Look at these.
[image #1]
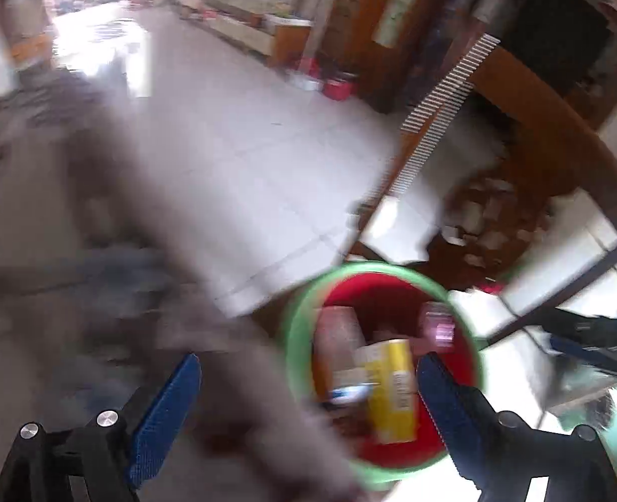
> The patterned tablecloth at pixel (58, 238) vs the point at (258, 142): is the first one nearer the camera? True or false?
true
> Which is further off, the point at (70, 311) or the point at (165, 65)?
point at (165, 65)
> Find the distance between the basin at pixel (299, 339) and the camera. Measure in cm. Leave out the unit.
27.0
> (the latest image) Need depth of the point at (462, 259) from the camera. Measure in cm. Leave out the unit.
48.9
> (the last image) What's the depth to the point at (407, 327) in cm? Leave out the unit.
41.0
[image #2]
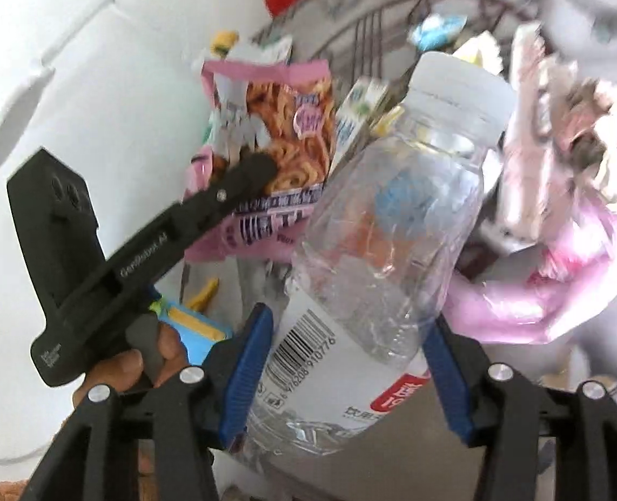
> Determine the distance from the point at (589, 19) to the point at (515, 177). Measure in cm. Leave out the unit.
19.6
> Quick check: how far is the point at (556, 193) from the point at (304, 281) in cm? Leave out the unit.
15.4
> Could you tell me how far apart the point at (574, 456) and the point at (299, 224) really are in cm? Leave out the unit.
15.9
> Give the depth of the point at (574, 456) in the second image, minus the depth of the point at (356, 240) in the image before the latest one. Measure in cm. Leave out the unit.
-55.4
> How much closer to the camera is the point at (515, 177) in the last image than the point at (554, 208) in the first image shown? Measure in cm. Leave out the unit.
116.6
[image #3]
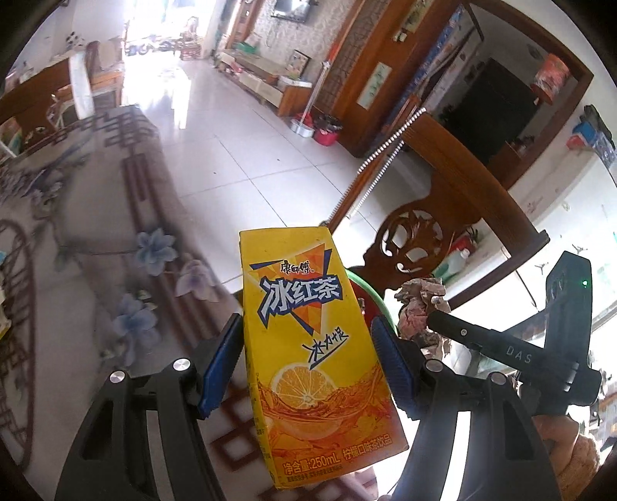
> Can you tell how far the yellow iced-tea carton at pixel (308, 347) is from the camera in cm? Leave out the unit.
9.7
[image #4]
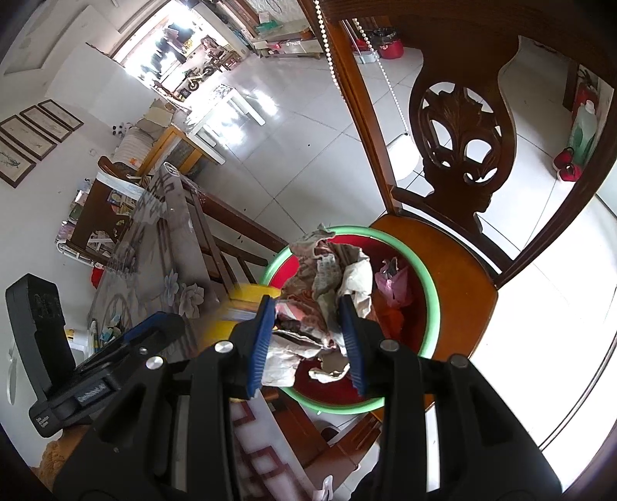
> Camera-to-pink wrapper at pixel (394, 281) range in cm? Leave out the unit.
26.8
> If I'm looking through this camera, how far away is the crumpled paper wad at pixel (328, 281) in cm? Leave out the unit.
11.7
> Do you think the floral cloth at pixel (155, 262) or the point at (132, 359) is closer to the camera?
point at (132, 359)
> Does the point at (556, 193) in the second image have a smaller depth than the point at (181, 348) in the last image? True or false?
true
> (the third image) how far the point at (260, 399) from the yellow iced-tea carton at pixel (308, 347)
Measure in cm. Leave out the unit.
3.1
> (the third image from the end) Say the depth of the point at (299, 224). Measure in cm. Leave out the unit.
17.8
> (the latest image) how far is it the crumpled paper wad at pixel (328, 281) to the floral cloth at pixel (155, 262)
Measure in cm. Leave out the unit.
44.0
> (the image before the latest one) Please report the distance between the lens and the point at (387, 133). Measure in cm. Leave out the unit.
41.9
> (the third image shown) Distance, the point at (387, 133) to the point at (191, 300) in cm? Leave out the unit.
45.6
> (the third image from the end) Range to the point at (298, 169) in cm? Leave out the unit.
16.9
